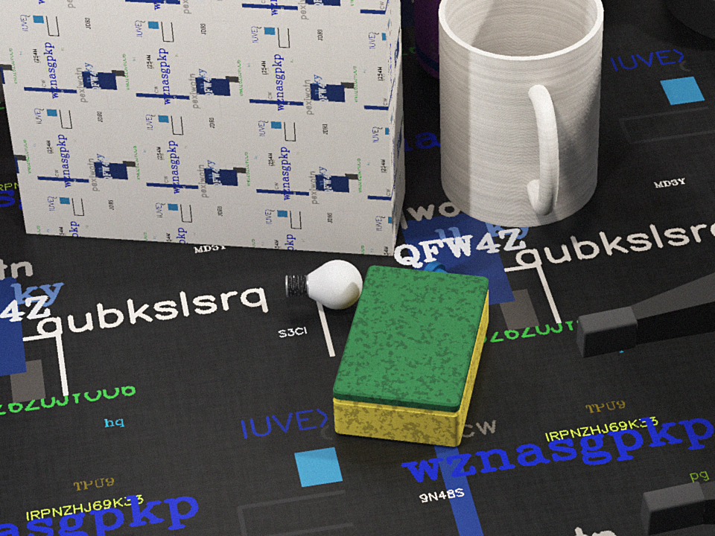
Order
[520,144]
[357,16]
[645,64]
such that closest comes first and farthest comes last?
[357,16] < [520,144] < [645,64]

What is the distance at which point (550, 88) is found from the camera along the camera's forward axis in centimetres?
128.7

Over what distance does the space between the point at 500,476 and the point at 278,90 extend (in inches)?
9.13

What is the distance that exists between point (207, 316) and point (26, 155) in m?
0.132

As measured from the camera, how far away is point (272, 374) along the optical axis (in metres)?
1.263

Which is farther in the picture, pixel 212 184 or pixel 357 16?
pixel 212 184

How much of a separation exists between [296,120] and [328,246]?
0.086 metres

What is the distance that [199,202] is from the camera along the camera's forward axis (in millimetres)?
1324

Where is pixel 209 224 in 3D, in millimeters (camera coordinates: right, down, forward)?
(-80, -24, 1333)

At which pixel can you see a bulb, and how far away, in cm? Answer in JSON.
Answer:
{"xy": [329, 285], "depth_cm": 128.3}

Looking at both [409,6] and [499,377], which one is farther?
[409,6]

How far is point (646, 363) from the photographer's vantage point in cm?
126.0

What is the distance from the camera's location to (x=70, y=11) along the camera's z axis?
1251 millimetres

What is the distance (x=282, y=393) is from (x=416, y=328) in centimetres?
7.7

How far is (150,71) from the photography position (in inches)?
49.97

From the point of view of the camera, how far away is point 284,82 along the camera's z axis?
4.142 ft

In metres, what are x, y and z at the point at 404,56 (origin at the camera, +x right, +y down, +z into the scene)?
(0.028, -0.127, 1.470)

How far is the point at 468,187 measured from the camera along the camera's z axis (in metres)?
1.342
